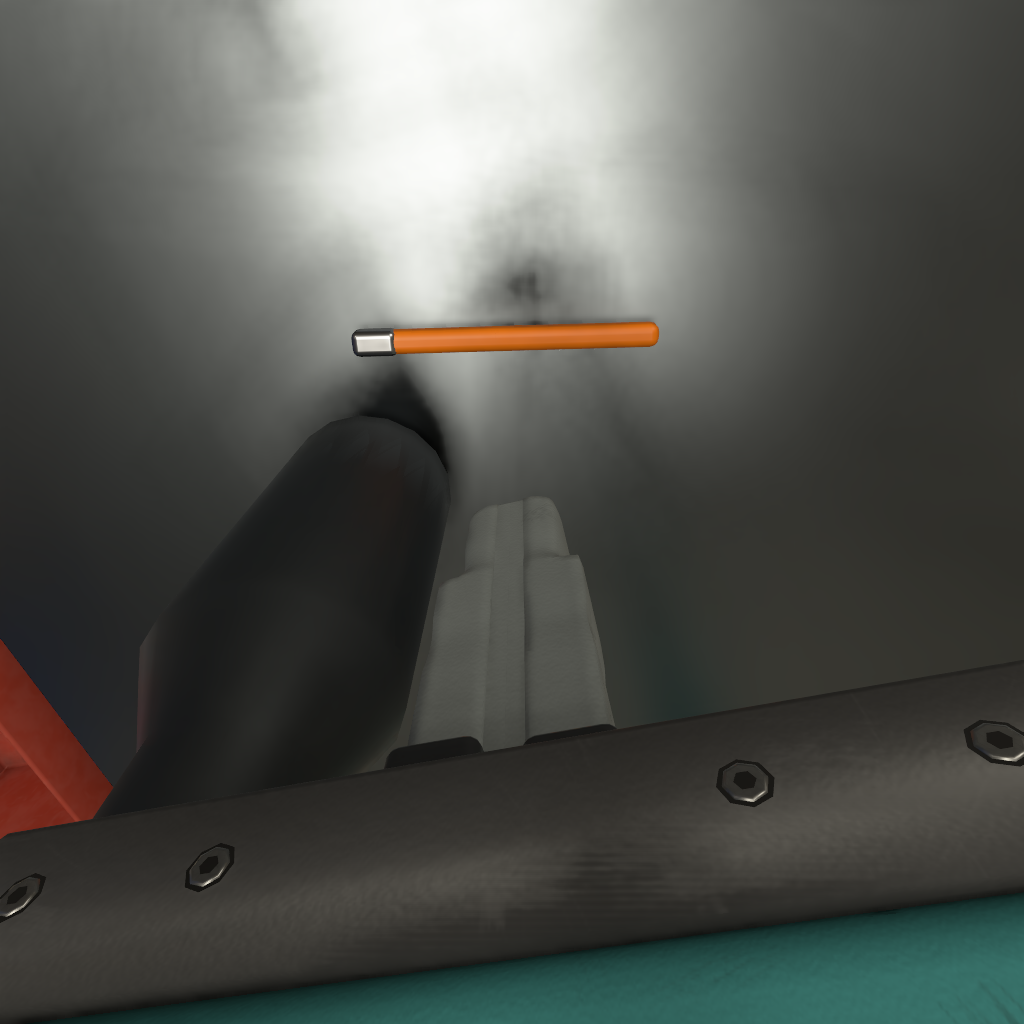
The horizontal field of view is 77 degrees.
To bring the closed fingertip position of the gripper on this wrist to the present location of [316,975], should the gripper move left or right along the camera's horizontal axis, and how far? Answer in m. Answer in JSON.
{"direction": "left", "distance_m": 0.018}

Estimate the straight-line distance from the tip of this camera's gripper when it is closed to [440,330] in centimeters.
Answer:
22.3

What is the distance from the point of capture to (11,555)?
0.425 m

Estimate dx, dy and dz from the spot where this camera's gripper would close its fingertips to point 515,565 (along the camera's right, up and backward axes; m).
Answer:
(-0.001, -0.004, 0.030)

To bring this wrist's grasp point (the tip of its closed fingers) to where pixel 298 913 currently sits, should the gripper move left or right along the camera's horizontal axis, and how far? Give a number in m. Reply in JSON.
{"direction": "left", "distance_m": 0.020}

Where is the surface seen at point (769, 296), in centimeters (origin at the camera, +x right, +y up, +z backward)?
(13.9, 11.7, -34.6)

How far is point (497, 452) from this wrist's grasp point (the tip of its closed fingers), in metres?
0.240

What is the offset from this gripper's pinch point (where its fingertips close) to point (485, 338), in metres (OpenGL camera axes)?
(-0.016, 0.100, -0.192)

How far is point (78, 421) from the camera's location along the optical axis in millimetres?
382

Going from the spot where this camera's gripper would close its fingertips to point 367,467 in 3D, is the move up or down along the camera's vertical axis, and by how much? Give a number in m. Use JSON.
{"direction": "up", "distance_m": 0.028}

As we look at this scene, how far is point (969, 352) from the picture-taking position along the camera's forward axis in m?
0.358

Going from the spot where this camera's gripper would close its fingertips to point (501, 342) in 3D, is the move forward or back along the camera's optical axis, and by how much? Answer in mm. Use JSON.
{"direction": "forward", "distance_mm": 193}

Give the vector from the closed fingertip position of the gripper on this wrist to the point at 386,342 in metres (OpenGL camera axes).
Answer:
(-0.070, 0.098, -0.192)

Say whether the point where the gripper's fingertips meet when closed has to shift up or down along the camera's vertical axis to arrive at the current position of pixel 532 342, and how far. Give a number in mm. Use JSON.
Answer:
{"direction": "up", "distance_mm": 98}

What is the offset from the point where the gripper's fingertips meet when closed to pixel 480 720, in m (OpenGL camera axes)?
(-0.006, -0.022, 0.066)

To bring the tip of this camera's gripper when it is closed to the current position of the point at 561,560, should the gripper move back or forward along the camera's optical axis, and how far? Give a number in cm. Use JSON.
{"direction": "back", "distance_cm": 3.4}

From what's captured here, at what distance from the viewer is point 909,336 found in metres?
0.355

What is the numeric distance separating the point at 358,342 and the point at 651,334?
6.21 inches
